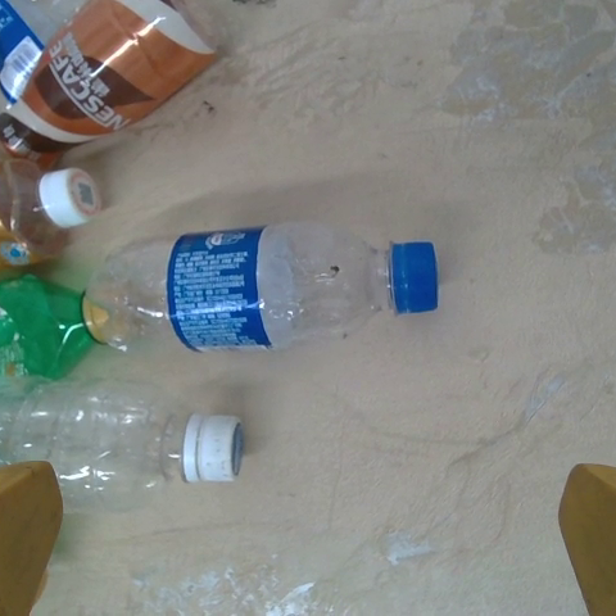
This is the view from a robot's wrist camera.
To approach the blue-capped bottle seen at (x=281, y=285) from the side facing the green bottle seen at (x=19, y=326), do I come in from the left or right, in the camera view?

Left

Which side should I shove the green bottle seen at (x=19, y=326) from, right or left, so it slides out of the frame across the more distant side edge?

Left

